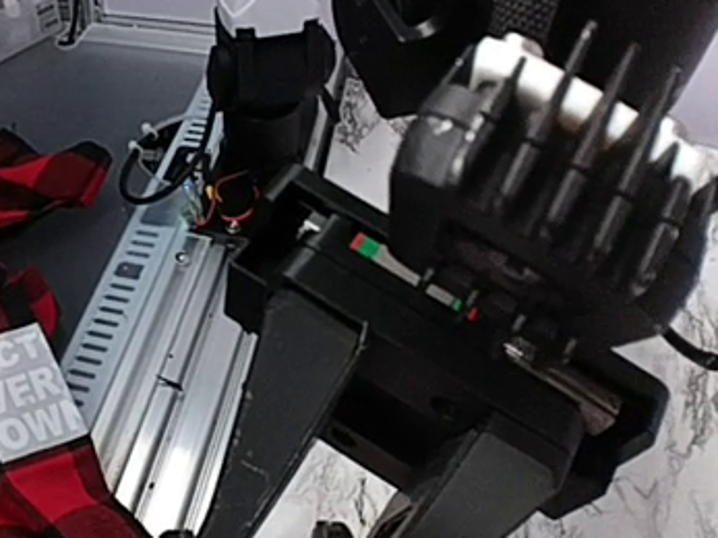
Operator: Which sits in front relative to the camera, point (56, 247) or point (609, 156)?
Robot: point (609, 156)
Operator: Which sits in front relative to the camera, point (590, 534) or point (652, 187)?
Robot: point (652, 187)
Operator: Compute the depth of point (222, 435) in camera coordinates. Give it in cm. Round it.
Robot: 42 centimeters
